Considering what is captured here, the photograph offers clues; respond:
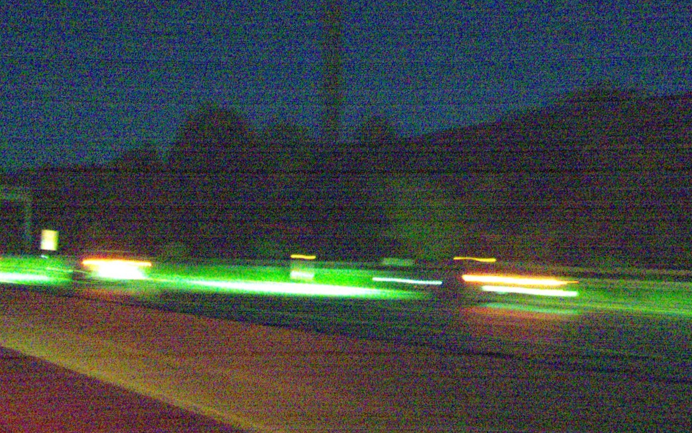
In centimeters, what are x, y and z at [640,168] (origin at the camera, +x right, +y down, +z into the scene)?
(1254, -198, 2390)

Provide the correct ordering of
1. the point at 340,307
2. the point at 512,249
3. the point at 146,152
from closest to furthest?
the point at 340,307, the point at 512,249, the point at 146,152

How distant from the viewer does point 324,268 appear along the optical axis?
30728 millimetres

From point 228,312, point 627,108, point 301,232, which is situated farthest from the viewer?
point 301,232

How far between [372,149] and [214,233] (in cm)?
1402

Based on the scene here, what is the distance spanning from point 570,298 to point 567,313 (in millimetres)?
1211

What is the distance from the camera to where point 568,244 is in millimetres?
25200

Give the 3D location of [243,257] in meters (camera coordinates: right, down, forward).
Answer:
(-7.28, 2.80, 38.98)

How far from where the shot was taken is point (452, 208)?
2877cm

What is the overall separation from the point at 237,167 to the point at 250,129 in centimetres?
687

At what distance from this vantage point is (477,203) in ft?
93.2

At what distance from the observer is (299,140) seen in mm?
44551

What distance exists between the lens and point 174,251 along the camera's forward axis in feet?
131

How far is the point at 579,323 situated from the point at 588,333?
1.76m

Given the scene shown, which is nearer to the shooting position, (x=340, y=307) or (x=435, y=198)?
(x=340, y=307)

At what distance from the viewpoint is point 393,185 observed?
33.0 metres

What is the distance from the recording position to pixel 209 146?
167ft

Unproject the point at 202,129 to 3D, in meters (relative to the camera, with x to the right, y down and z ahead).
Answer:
(-13.35, -7.82, 51.63)

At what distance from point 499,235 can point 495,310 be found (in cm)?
1321

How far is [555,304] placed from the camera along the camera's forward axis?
15.2 meters

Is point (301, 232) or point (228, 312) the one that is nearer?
point (228, 312)

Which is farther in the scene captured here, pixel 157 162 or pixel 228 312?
pixel 157 162

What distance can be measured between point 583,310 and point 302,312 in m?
7.55
